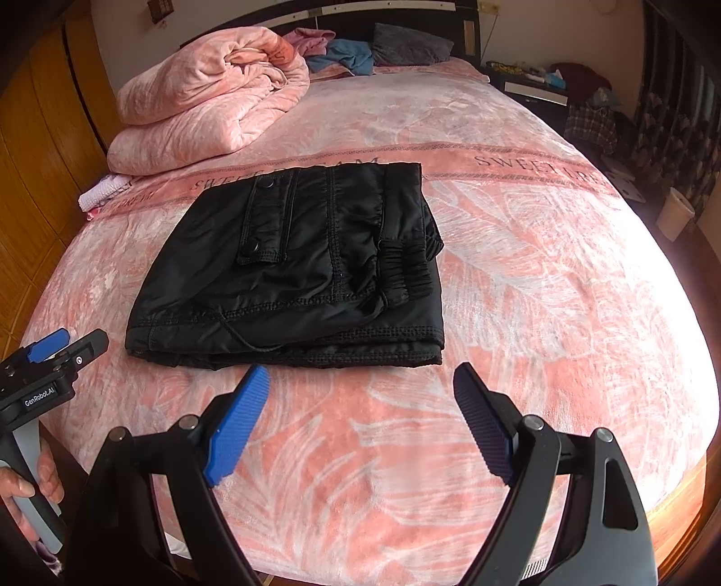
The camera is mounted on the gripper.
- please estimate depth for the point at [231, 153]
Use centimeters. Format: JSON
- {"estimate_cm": 58.7}
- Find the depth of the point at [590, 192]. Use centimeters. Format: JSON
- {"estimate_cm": 37.0}
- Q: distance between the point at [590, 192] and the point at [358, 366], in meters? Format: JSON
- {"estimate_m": 0.533}
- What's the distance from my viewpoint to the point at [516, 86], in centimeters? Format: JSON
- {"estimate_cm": 101.2}
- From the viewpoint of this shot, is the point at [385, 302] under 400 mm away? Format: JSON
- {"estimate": true}
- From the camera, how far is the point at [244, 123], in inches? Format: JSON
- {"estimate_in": 22.8}
